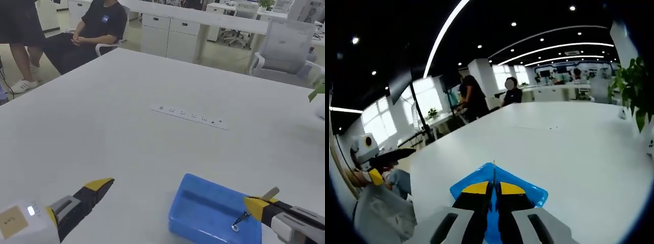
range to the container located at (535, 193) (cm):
15.4
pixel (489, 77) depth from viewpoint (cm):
382.1
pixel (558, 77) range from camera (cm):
386.6
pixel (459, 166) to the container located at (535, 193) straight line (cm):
28.6
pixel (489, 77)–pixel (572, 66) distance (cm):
406.4
